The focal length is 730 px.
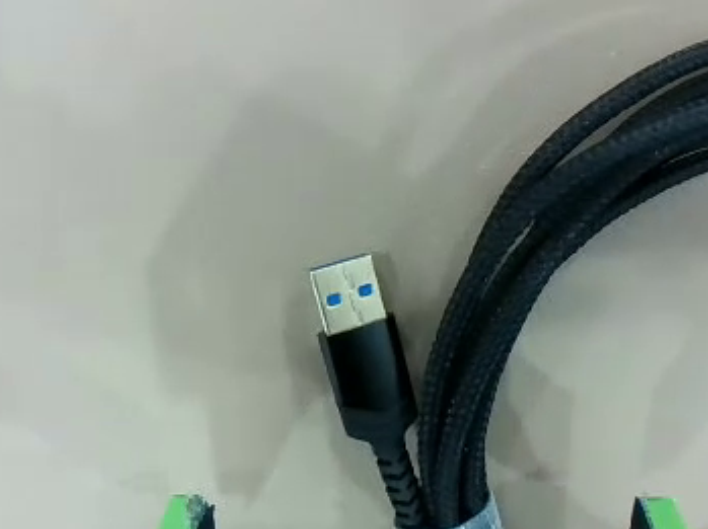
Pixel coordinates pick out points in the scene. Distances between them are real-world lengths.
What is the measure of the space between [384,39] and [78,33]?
57mm

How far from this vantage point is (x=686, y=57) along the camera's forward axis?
12.2 centimetres

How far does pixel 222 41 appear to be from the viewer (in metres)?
0.129

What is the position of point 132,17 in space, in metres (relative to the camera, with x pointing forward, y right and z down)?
(0.127, -0.041, -0.046)

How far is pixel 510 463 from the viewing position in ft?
0.507

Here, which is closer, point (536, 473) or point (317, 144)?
point (317, 144)

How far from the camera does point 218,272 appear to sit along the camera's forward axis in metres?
0.142

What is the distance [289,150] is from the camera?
135 millimetres

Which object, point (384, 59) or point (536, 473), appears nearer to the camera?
point (384, 59)

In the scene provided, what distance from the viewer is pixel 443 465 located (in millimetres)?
134

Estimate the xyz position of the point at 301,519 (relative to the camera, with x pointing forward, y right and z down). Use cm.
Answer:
(16.0, -1.2, 5.8)

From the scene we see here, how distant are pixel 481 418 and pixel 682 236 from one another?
2.17 inches

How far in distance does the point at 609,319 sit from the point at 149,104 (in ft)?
0.328

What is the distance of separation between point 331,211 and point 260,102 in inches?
0.96

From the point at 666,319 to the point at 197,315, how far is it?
0.316 ft

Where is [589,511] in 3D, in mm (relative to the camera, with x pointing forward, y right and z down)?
(159, 55, 57)

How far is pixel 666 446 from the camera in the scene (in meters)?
0.153

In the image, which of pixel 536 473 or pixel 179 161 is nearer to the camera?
pixel 179 161

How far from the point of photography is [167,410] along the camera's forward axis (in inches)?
5.96

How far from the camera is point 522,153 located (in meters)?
0.134

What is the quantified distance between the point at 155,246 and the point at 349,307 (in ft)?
0.132
